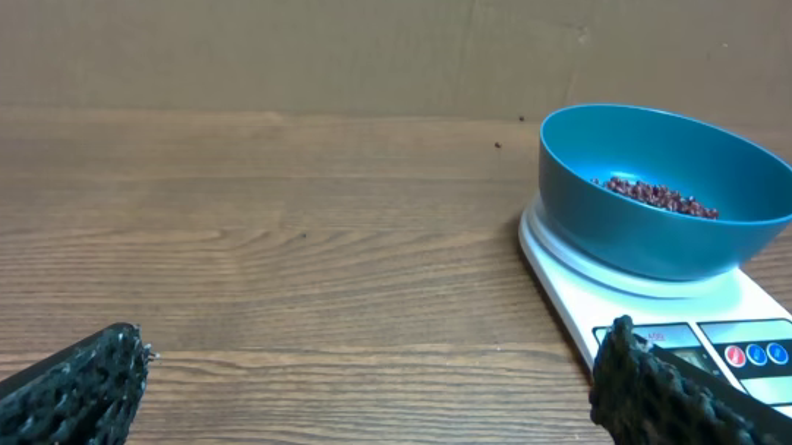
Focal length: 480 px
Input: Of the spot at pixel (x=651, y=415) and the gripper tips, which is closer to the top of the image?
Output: The gripper tips.
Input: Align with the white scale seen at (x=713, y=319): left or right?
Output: Right.
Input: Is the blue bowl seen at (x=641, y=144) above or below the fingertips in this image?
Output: Above.
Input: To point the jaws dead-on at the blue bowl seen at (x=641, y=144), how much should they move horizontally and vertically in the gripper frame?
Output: 22.4 centimeters to the right / 7.5 centimeters down.
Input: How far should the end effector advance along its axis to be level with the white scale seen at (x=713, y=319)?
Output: 16.6 centimeters.
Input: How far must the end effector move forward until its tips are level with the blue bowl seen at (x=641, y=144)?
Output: 30.5 centimeters.
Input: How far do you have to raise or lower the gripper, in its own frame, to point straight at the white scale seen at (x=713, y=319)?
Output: 14.3 centimeters down.
